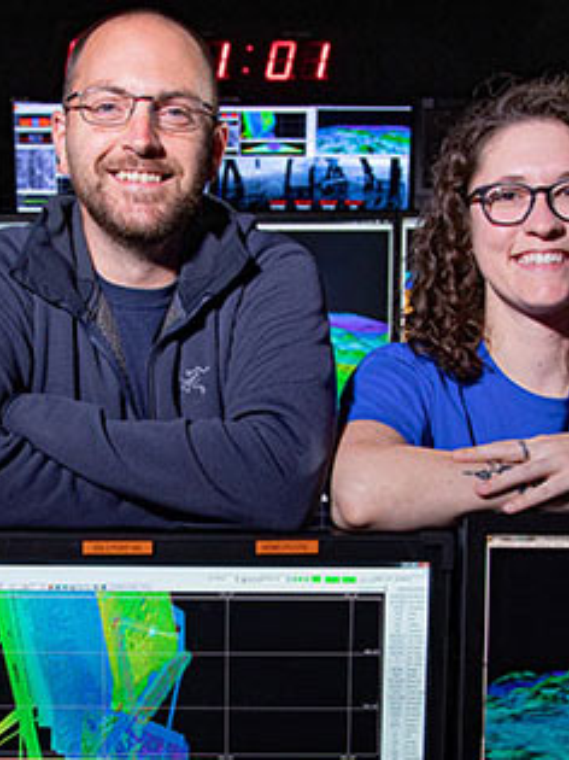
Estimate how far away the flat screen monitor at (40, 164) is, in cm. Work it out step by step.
Opposite edges: (34, 101), (39, 212)
Physical span ≈ 39.1 cm
Span in the image = √((39 - 34)² + (212 - 101)²) = 111 px
Focal length ≈ 960 px
Distance = focal length × physical span / span in the image = 960 × 39.1 / 111 = 338.2 cm
